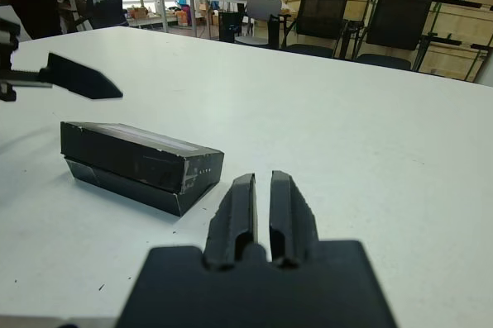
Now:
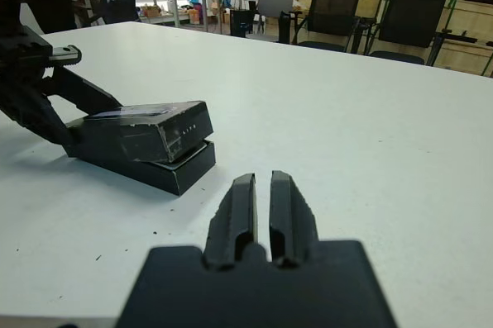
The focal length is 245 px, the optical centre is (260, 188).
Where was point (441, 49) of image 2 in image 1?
[427, 52]
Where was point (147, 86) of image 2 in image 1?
[141, 97]
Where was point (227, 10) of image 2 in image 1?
[215, 12]
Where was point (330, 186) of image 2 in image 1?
[329, 202]
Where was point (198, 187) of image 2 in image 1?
[199, 207]
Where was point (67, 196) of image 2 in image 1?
[67, 219]
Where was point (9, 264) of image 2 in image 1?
[13, 295]
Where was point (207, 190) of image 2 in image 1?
[208, 209]
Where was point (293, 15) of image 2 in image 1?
[282, 18]
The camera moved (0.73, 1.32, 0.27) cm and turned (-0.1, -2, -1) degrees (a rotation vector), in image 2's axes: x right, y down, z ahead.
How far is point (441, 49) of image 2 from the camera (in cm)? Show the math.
In image 1: (427, 52)
Lens distortion: small
Without the rotation = (427, 52) rotated by (0.1, 2, 1) degrees = (442, 51)
Parallax in y = 51 - 49 = 2 px, too small to triangulate
Estimated depth: about 176.8 cm
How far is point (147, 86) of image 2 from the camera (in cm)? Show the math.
In image 1: (141, 97)
Lens distortion: small
Without the rotation = (141, 97) rotated by (0.1, 2, 1) degrees = (153, 96)
Parallax in y = 96 - 86 = 10 px
Pixels from centre = 96 - 188 = -92 px
Depth = (focal length * move down - pixels from centre * move ahead) / parallax = (245 * 1.32 - (-92) * 0.27) / 10 = (323.4 - (-24.84)) / 10 = 348.24 / 10 = 34.8 cm
